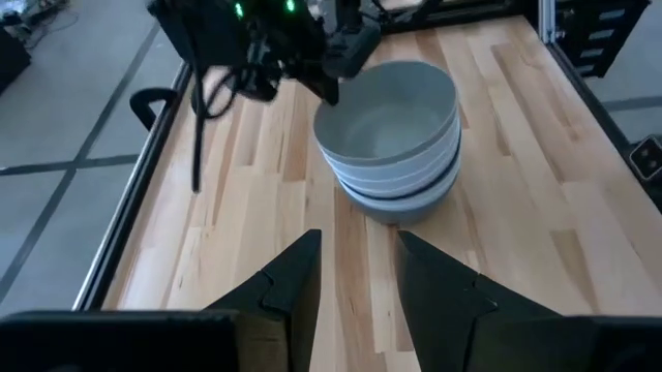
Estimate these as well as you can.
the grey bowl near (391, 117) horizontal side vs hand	Right
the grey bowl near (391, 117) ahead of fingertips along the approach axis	326 millimetres
